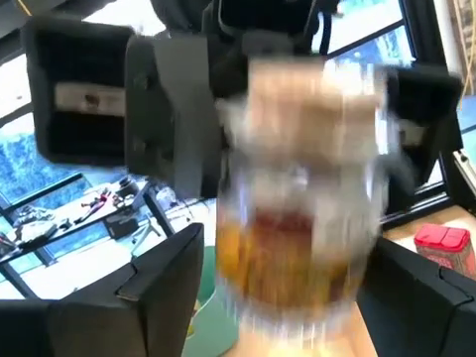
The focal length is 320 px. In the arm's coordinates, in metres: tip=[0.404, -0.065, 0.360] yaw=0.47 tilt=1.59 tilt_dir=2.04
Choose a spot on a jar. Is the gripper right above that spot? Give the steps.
Jar: at (304, 207)
Where the gripper would land: (272, 237)
Gap right in the picture ≈ 0.013 m
Gap up in the picture ≈ -0.036 m (measured in the arm's xy plane; from this camera angle, the point appears above the landing spot)
Picture right, in the arm's axes = (cos(yaw), sin(yaw)) = (cos(0.47), sin(0.47)) = (0.892, 0.453)
Picture up, in the arm's axes = (-sin(yaw), cos(yaw)) = (-0.453, 0.892)
Move = gap right · picture right + gap up · picture up = 0.013 · (0.892, 0.453) + (-0.036) · (-0.453, 0.892) = (0.028, -0.026) m
New position = tip + move = (0.404, -0.065) + (0.028, -0.026) = (0.432, -0.091) m
Distance to move = √(0.028² + (-0.026)²) = 0.038 m
Lined up (within 0.02 m)? 0.038 ≥ 0.02, so no
